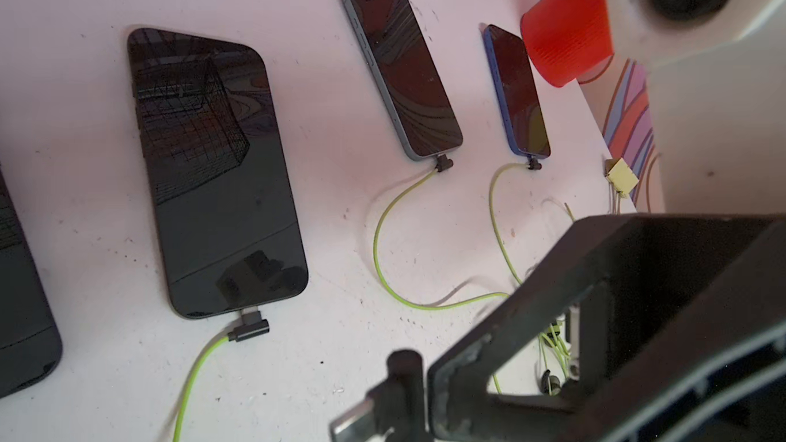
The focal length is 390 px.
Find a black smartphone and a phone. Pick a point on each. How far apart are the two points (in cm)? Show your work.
Black smartphone: pixel (222, 195), depth ~ 21.0 cm
Phone: pixel (375, 3), depth ~ 32.6 cm
Offset in the image plane ~ 18.0 cm
Depth offset = 32.6 - 21.0 = 11.6 cm
Distance = sqrt(offset in the image plane**2 + depth offset**2) = sqrt(18.0**2 + 11.6**2) = 21.4 cm
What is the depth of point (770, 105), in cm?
9.5
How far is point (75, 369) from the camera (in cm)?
16.0
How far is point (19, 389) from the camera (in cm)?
14.5
